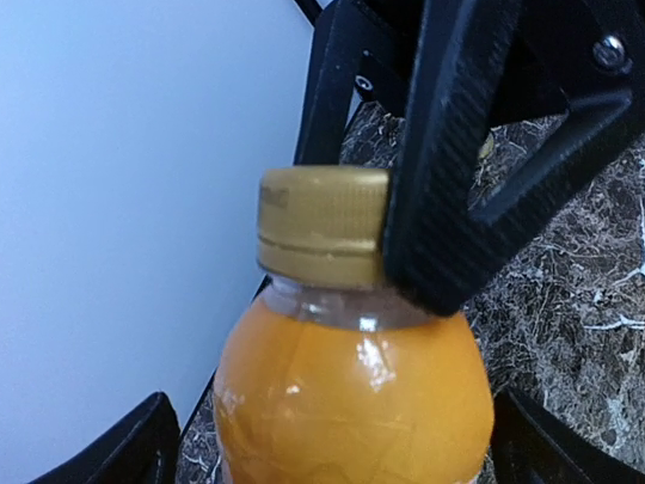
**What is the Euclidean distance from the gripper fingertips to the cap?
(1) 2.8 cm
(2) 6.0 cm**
2

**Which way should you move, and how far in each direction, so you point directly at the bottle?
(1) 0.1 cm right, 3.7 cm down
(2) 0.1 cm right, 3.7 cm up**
2

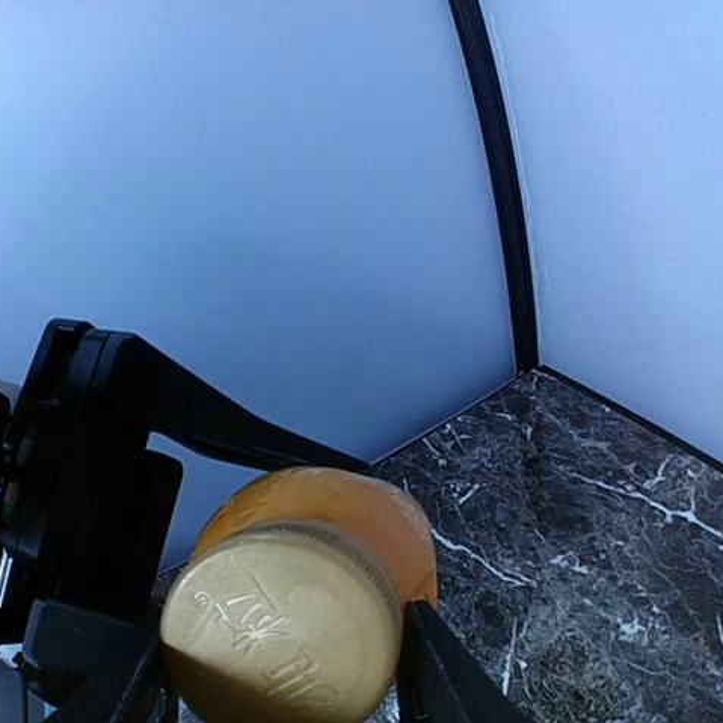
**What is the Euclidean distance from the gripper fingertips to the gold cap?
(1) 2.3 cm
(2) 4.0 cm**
1

